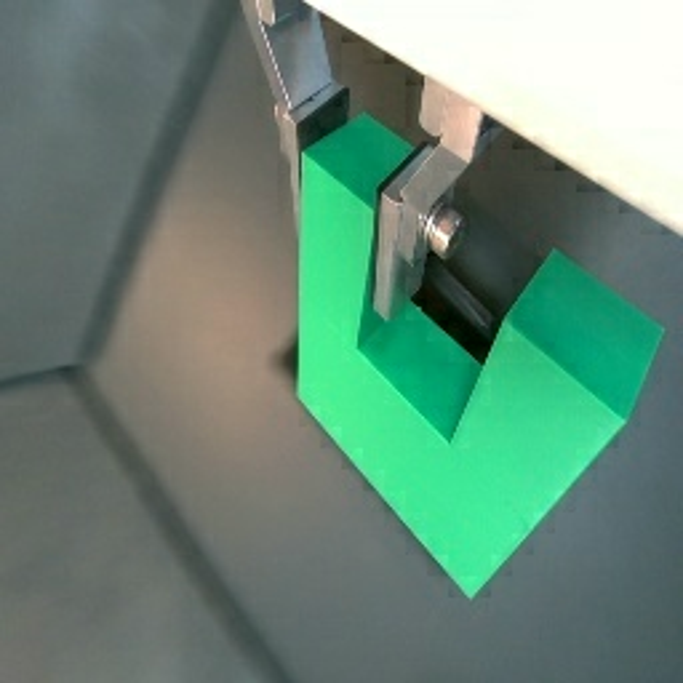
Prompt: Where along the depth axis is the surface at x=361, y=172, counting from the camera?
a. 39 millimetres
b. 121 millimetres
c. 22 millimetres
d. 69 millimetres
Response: b.

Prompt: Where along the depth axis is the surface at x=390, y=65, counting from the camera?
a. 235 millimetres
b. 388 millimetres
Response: a.

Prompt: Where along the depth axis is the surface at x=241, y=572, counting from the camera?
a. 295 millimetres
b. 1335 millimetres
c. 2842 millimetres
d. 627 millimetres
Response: a.

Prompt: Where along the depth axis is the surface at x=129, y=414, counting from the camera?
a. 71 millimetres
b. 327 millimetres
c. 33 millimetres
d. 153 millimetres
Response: b.

